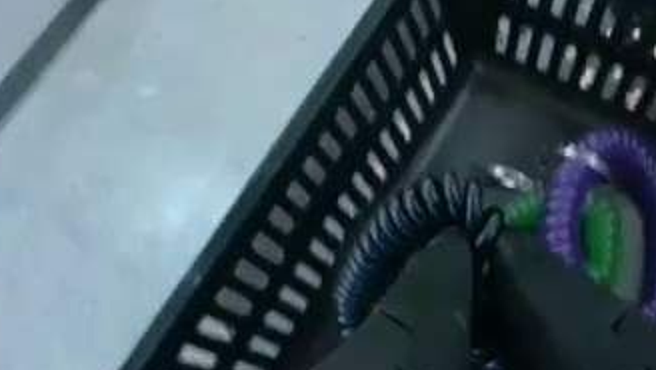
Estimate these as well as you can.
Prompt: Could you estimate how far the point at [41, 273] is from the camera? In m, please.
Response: 1.3

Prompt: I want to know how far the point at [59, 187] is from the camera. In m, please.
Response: 1.3

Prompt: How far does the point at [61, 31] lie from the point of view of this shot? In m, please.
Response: 1.5

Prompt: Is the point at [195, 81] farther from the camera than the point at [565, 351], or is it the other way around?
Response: point at [195, 81]

